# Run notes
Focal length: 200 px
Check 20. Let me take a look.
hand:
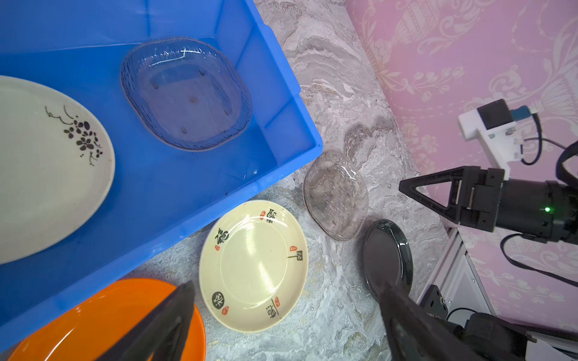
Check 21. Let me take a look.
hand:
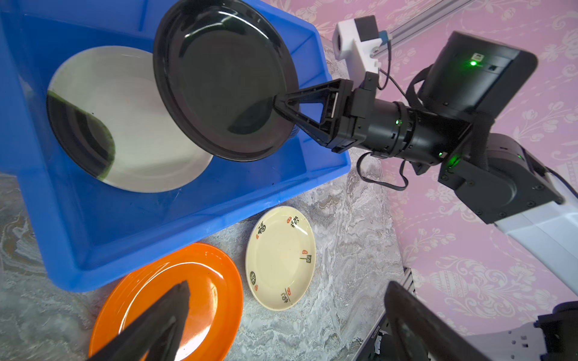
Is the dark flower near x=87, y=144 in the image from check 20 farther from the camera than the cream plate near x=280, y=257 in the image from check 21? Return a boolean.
False
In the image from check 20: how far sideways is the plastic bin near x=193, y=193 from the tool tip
Left: 11.5cm.
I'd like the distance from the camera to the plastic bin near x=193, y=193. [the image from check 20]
25.5cm.
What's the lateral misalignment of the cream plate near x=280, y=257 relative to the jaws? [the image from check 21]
Left: 0.8cm.
